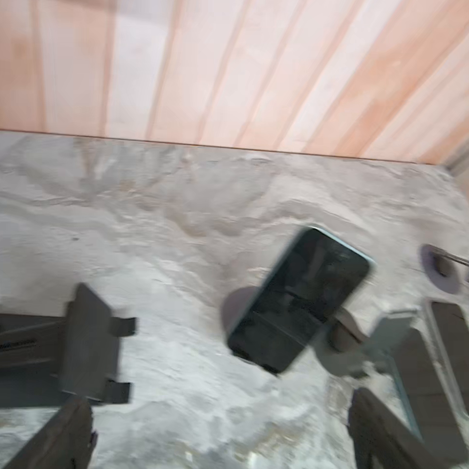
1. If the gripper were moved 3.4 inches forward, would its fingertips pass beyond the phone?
No.
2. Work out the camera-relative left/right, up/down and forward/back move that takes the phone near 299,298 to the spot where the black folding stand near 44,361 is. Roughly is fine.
Left: 8 inches, down: 1 inch, back: 2 inches.
